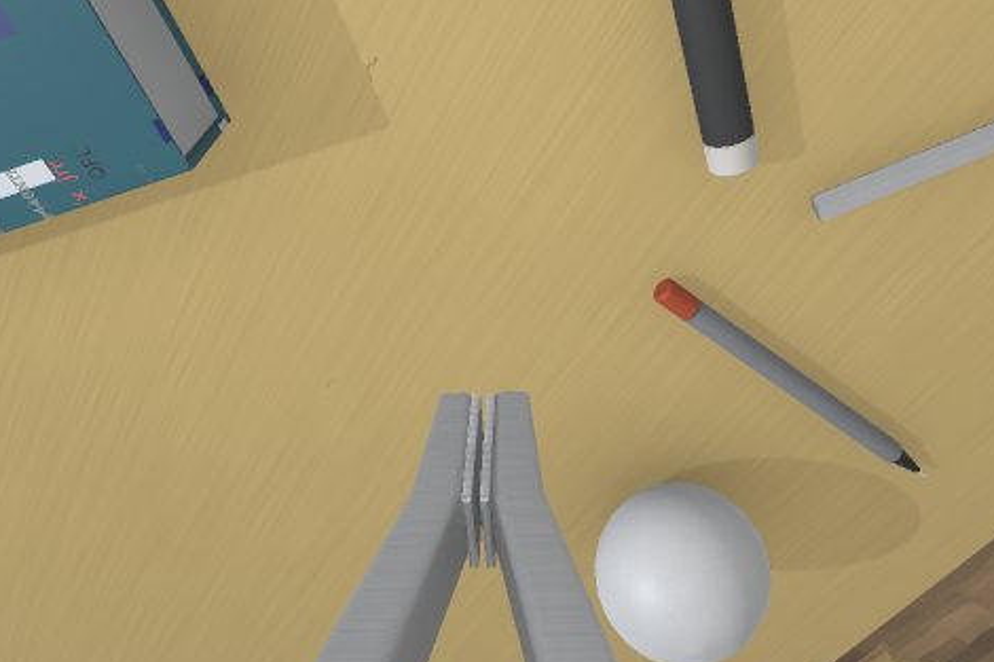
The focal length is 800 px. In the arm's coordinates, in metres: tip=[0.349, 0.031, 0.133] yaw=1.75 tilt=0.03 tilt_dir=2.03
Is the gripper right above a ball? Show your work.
Ball: pixel (682, 576)
Where the gripper would land: (493, 150)
Offset right in the image ≈ 0.050 m
Offset up in the image ≈ -0.119 m
Image right, in the arm's axes = (cos(yaw), sin(yaw)) = (cos(1.75), sin(1.75)) = (-0.178, 0.984)
Image up, in the arm's axes = (-sin(yaw), cos(yaw)) = (-0.984, -0.178)
Move = offset right · image right + offset up · image up = 0.050 · (-0.178, 0.984) + (-0.119) · (-0.984, -0.178) = (0.108, 0.070) m
New position = tip + move = (0.349, 0.031) + (0.108, 0.070) = (0.457, 0.101) m
Distance to move = √(0.108² + 0.070²) = 0.129 m
Lined up (within 0.02 m)? 0.129 ≥ 0.02, so no
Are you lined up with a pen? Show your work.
Pen: pixel (781, 373)
Where the gripper would land: (493, 150)
Offset right in the image ≈ 0.085 m
Offset up in the image ≈ -0.075 m
Image right, in the arm's axes = (cos(yaw), sin(yaw)) = (cos(1.75), sin(1.75)) = (-0.178, 0.984)
Image up, in the arm's axes = (-sin(yaw), cos(yaw)) = (-0.984, -0.178)
Move = offset right · image right + offset up · image up = 0.085 · (-0.178, 0.984) + (-0.075) · (-0.984, -0.178) = (0.059, 0.097) m
New position = tip + move = (0.349, 0.031) + (0.059, 0.097) = (0.408, 0.128) m
Distance to move = √(0.059² + 0.097²) = 0.114 m
Lined up (within 0.02 m)? 0.114 ≥ 0.02, so no
